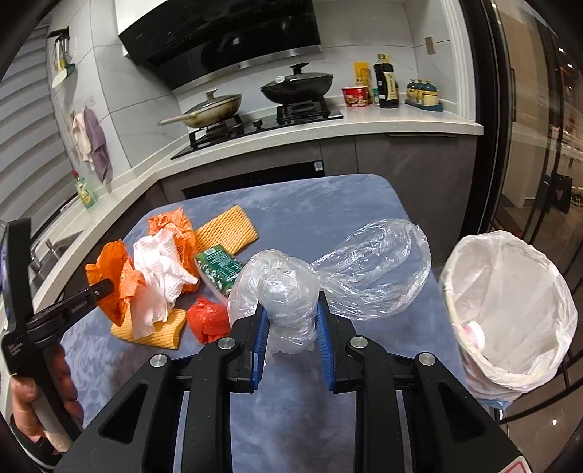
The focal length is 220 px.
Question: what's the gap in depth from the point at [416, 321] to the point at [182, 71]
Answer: Around 682 millimetres

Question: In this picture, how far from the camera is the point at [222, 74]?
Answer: Around 946 millimetres

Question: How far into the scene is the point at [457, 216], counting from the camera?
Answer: Around 803 millimetres

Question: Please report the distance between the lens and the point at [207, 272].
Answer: Around 258 millimetres

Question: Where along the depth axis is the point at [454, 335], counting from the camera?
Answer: Around 183 millimetres

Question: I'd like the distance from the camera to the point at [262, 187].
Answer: Around 522 millimetres

